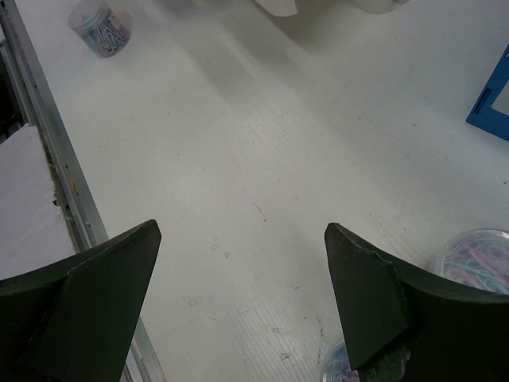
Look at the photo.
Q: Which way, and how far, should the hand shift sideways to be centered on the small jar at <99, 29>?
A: 206 mm left, approximately.
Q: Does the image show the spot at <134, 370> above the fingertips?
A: No.
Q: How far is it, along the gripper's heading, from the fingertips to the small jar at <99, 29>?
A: Roughly 354 mm ahead of the tips.
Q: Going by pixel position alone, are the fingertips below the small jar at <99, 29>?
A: Yes.
